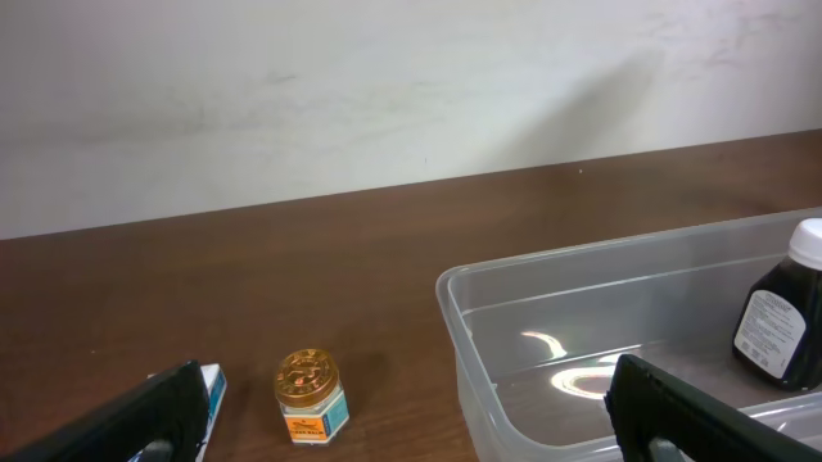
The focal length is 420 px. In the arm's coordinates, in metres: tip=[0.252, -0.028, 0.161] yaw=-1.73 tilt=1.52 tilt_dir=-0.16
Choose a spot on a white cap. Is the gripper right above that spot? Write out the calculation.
White cap: at (800, 245)
Where the gripper would land: below the image
Error right in the image ≈ 0.231 m
Error up in the image ≈ 0.146 m
Image right, in the arm's axes = (cos(yaw), sin(yaw)) = (cos(-1.73), sin(-1.73)) = (-0.159, -0.987)
Image up, in the arm's axes = (-sin(yaw), cos(yaw)) = (0.987, -0.159)
Move = error right × image right + error up × image up = 0.231 × (-0.159, -0.987) + 0.146 × (0.987, -0.159) = (0.107, -0.251) m
Goal = tip + move = (0.252, -0.028) + (0.107, -0.251) = (0.359, -0.279) m
Length of the move = √(0.107² + (-0.251)²) = 0.273 m
Lined up (within 0.02 m)? 0.273 ≥ 0.02, so no
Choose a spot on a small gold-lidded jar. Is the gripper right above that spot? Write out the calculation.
Small gold-lidded jar: at (310, 392)
Where the gripper would land: below the image
Error right in the image ≈ -0.068 m
Error up in the image ≈ 0.102 m
Image right, in the arm's axes = (cos(yaw), sin(yaw)) = (cos(-1.73), sin(-1.73)) = (-0.159, -0.987)
Image up, in the arm's axes = (-sin(yaw), cos(yaw)) = (0.987, -0.159)
Move = error right × image right + error up × image up = -0.068 × (-0.159, -0.987) + 0.102 × (0.987, -0.159) = (0.111, 0.051) m
Goal = tip + move = (0.252, -0.028) + (0.111, 0.051) = (0.363, 0.023) m
Length of the move = √(0.111² + 0.051²) = 0.122 m
Lined up (within 0.02 m)? 0.122 ≥ 0.02, so no
